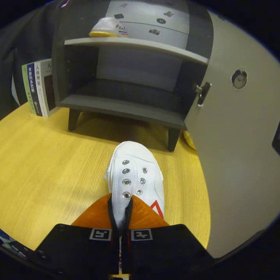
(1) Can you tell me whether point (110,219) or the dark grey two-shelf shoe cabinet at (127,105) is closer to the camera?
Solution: point (110,219)
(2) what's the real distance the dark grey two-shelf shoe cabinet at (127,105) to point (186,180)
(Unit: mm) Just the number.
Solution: 281
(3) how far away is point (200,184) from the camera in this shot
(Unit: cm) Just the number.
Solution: 31.8
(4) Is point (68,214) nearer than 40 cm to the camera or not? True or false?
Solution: True.
